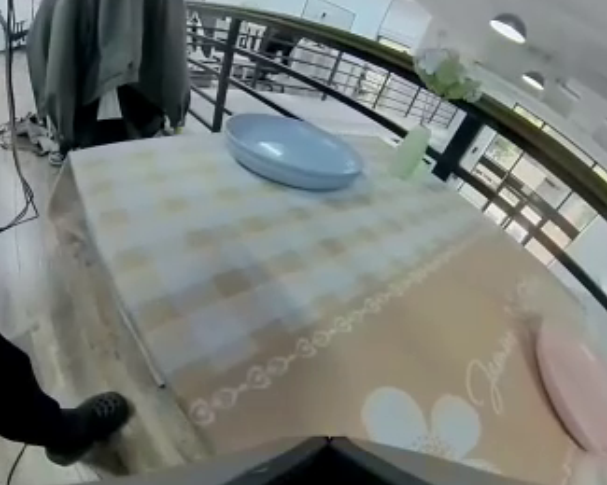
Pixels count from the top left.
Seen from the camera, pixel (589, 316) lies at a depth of 46.9 cm.
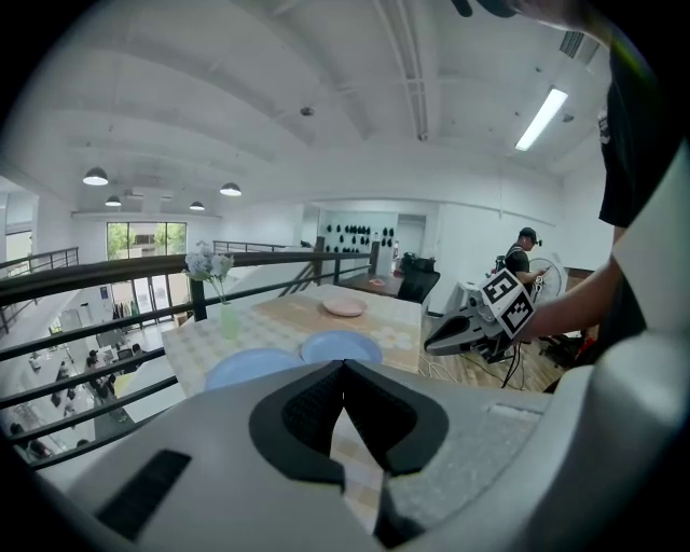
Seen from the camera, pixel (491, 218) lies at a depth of 229.8 cm.
